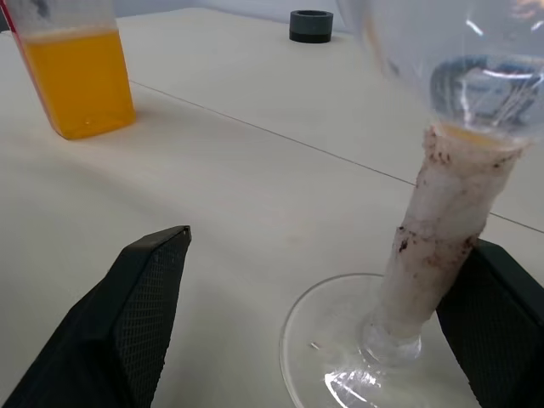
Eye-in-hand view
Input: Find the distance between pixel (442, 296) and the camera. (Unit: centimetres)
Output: 8.0 cm.
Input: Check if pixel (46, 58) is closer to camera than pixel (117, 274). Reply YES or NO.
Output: NO.
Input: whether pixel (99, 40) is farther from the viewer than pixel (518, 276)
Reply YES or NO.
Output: YES.
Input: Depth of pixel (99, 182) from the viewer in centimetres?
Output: 19.0 cm.
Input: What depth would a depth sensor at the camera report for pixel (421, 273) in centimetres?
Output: 7.6 cm.
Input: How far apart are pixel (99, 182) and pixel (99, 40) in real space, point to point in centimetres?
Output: 9.6 cm.
